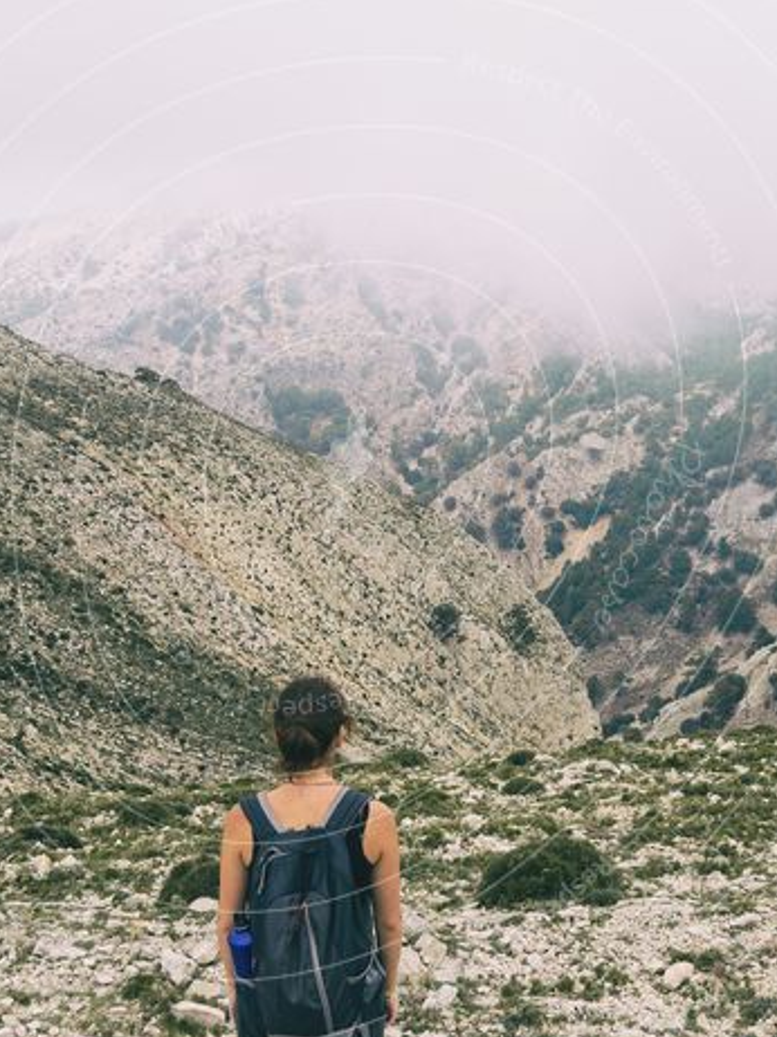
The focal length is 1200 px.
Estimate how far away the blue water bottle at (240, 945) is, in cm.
623.8
